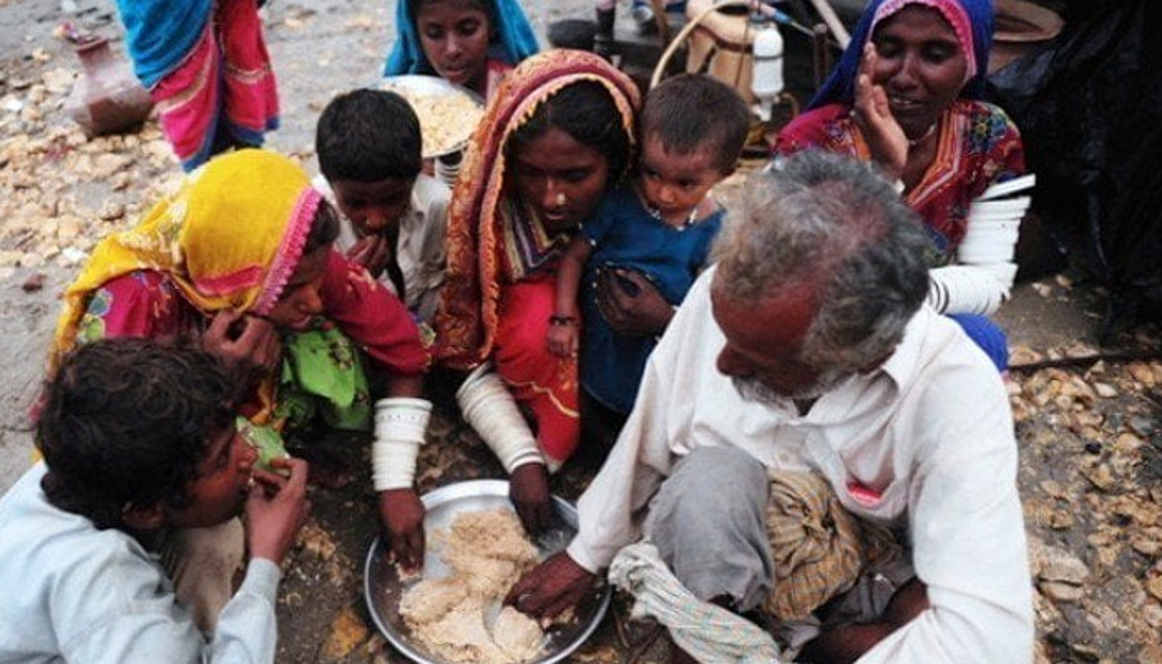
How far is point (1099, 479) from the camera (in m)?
2.852
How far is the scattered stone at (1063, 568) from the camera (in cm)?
257.0
